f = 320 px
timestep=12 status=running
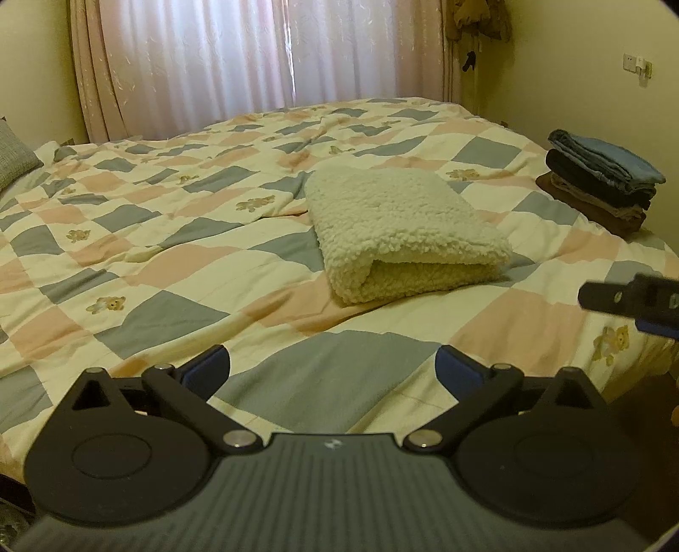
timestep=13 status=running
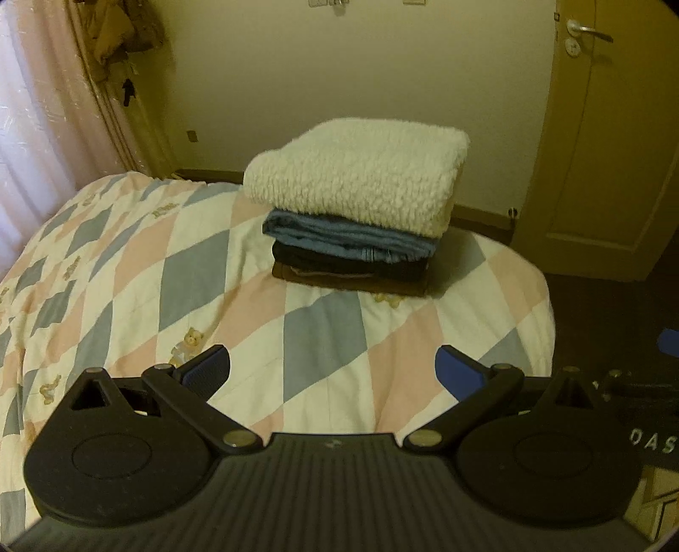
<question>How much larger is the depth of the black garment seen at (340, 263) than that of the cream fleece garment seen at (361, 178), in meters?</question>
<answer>0.10</answer>
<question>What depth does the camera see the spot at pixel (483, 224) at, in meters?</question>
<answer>1.41</answer>
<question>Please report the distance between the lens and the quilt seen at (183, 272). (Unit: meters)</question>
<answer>0.52</answer>
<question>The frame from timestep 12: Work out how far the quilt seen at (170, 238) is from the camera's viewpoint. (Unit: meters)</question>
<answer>0.56</answer>
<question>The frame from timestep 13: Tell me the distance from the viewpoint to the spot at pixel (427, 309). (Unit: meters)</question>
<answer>0.45</answer>
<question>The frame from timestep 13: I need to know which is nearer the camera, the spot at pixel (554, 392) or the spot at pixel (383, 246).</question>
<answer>spot at pixel (554, 392)</answer>
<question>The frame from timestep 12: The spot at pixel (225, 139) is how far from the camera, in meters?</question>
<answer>1.04</answer>
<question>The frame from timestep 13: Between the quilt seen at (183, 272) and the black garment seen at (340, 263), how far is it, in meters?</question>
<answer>0.29</answer>
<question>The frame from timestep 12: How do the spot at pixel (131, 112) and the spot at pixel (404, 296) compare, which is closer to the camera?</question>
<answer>spot at pixel (404, 296)</answer>
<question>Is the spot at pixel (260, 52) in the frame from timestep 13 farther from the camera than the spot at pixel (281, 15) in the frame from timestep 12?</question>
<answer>no</answer>
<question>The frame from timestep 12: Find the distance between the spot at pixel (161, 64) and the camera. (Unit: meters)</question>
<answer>1.45</answer>
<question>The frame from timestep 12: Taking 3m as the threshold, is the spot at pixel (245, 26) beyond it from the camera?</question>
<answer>no</answer>
